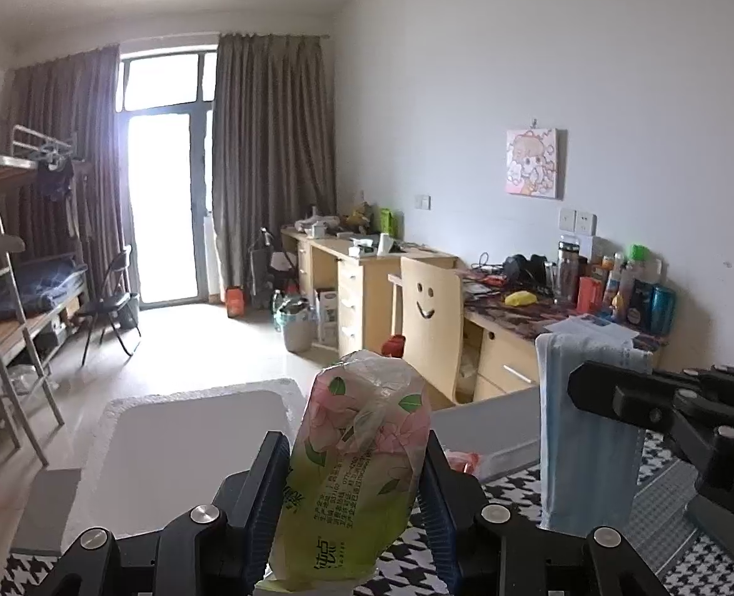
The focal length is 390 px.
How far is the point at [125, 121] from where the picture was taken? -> Depth: 2.87 m.
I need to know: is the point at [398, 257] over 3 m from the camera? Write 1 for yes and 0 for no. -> 0
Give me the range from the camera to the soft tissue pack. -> 0.10 m, roughly.
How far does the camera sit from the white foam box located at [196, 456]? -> Roughly 0.29 m from the viewpoint.
